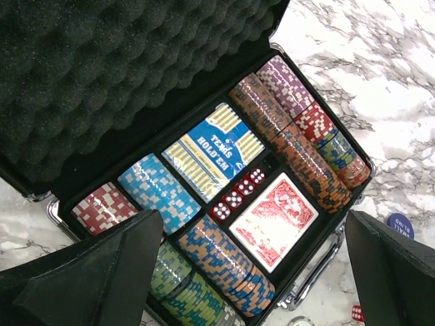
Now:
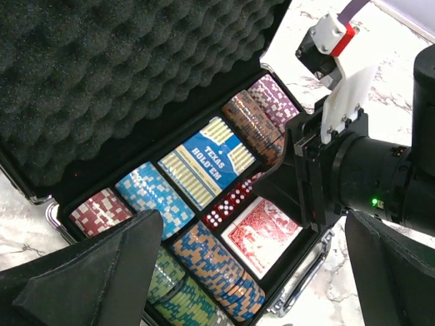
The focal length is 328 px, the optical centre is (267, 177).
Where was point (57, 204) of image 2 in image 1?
[57, 201]
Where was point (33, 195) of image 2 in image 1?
[31, 193]
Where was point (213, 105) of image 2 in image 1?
[219, 90]
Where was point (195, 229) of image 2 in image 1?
[201, 223]
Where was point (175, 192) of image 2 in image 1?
[180, 185]
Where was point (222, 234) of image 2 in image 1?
[230, 227]
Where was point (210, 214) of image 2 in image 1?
[217, 206]
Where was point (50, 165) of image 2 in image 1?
[47, 160]
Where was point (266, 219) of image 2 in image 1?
[276, 210]
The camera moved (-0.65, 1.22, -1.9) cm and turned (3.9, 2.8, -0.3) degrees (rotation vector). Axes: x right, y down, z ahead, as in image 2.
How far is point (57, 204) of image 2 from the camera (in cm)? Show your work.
In image 1: (57, 201)
Lens distortion: small
Corrected for the turn = (57, 201) rotated by (-3.9, -2.8, 0.3) degrees = (32, 224)
Disparity in x = 32 - 57 = -25 px
Pixels from centre = 32 - 267 = -235 px
Depth = (focal length × move right - pixels from centre × move ahead) / disparity = (328 × (-0.65) - (-235) × (-1.9)) / (-25) = (-213.2 - 446.5) / (-25) = -659.7 / (-25) = 26.4 cm
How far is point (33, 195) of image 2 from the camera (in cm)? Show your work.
In image 1: (31, 193)
Lens distortion: small
Corrected for the turn = (31, 193) rotated by (-3.9, -2.8, 0.3) degrees = (4, 215)
Disparity in x = 4 - 33 = -29 px
Pixels from centre = 4 - 267 = -263 px
Depth = (focal length × move right - pixels from centre × move ahead) / disparity = (328 × (-0.65) - (-263) × (-1.9)) / (-29) = (-213.2 - 499.7) / (-29) = -712.9 / (-29) = 24.6 cm
